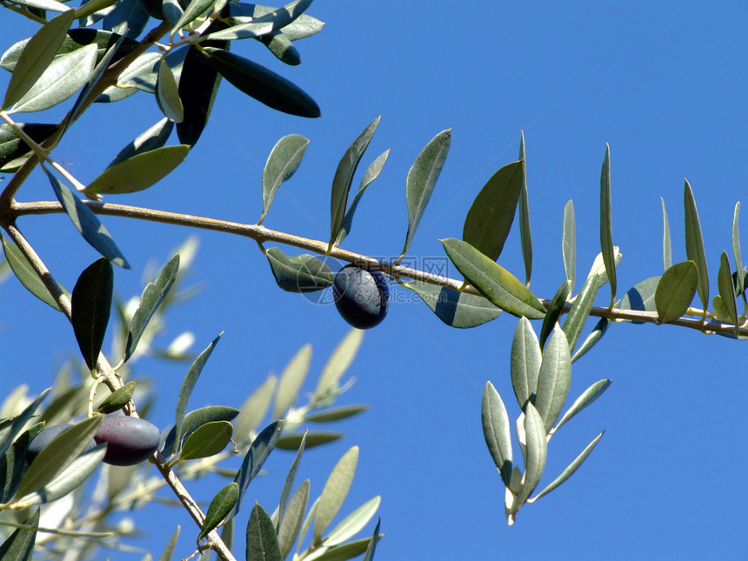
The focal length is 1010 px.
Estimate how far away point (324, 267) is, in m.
0.342
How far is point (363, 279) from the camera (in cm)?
33.5
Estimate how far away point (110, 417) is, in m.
0.300
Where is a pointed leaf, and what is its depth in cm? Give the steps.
Position in the image: (524, 216)
Edges: (521, 130), (528, 285)
Size in the image = √((528 − 521)² + (285 − 130)²) = 155 px
Real size ≈ 4.9 cm
Distance from the camera = focal length × real size / size in the image = 1010 × 4.9 / 155 = 31.9 cm
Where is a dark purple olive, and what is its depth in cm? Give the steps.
Position in the image: (47, 439)
Edges: (26, 448), (92, 439)
Size in the image = √((92 − 26)² + (448 − 439)²) = 67 px
Real size ≈ 2.0 cm
Distance from the camera = focal length × real size / size in the image = 1010 × 2.0 / 67 = 30.1 cm
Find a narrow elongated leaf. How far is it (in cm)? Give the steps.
Position in the image: (607, 224)
Edges: (605, 143), (611, 306)
Size in the image = √((611 − 605)² + (306 − 143)²) = 163 px
Real size ≈ 4.9 cm
Distance from the camera = focal length × real size / size in the image = 1010 × 4.9 / 163 = 30.4 cm
